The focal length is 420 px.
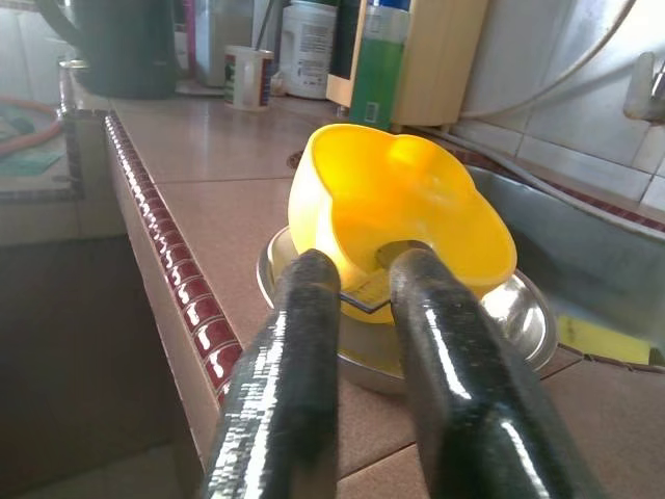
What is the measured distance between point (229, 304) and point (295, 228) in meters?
0.065

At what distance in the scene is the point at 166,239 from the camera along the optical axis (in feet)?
0.898

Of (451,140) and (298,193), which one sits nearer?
(298,193)

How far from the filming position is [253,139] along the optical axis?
0.535 m

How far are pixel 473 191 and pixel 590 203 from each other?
1.139 feet

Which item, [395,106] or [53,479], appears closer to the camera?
[395,106]

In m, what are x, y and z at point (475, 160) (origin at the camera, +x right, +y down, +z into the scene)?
(0.215, -0.125, 0.636)

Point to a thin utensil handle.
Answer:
(369, 310)

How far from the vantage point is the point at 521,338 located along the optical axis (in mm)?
194

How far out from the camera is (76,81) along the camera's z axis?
66.1cm

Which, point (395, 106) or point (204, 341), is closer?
point (204, 341)

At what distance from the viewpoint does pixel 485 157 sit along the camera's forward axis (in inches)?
25.08

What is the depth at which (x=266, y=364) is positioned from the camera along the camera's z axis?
6.2 cm

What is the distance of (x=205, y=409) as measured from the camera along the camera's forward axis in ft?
0.619

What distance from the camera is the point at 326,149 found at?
216 mm

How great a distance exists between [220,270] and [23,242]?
483 mm

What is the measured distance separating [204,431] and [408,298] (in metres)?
0.157

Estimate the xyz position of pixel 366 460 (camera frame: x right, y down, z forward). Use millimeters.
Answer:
(11, 79, 151)
